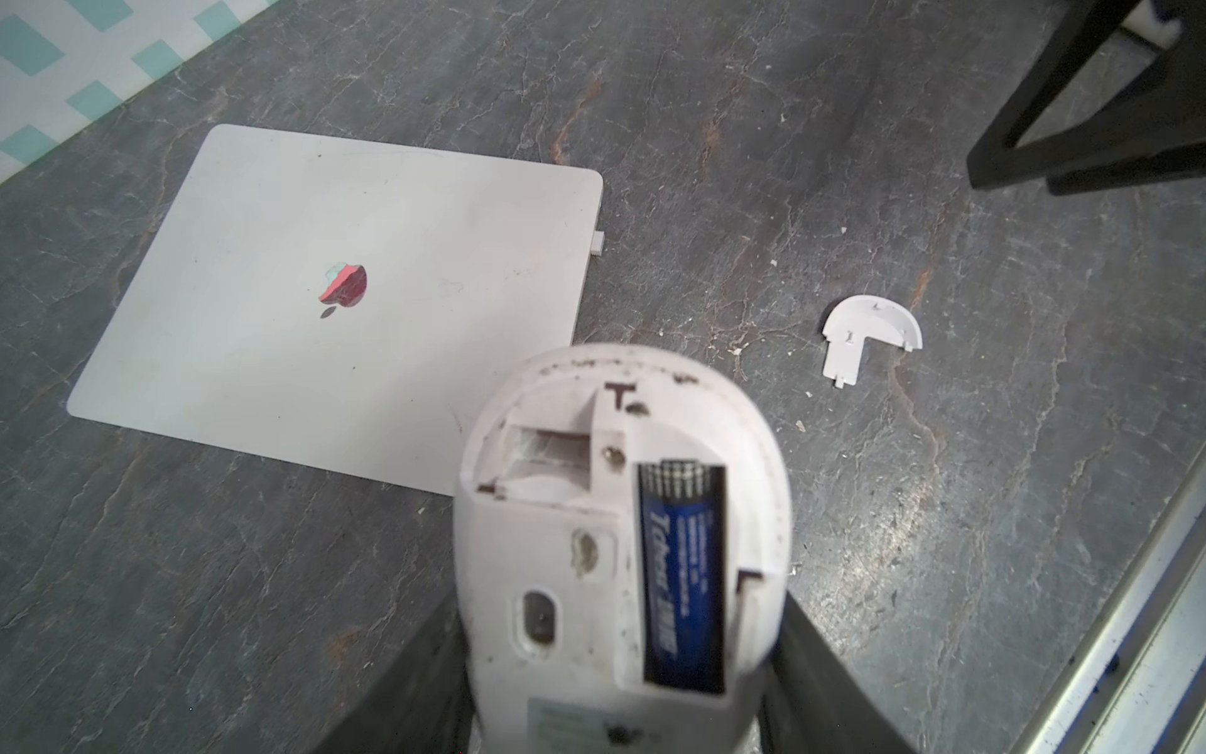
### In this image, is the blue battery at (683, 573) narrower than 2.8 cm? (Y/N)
Y

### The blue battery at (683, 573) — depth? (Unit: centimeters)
Roughly 6.9 cm

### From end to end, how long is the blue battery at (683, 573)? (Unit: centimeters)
Roughly 3.8 cm

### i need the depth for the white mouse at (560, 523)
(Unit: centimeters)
Roughly 6.9 cm

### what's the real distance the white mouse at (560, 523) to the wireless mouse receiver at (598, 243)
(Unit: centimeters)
Roughly 23.3 cm

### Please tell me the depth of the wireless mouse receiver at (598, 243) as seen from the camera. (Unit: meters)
Roughly 0.279 m

